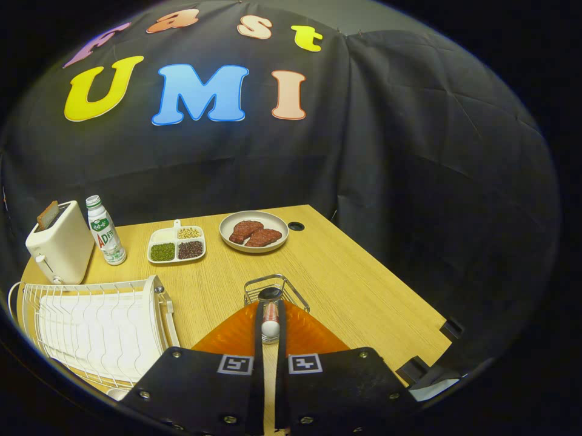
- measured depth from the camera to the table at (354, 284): 0.401 metres.
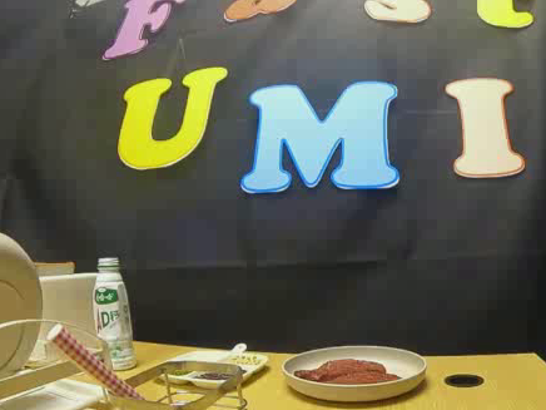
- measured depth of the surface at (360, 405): 0.404 metres.
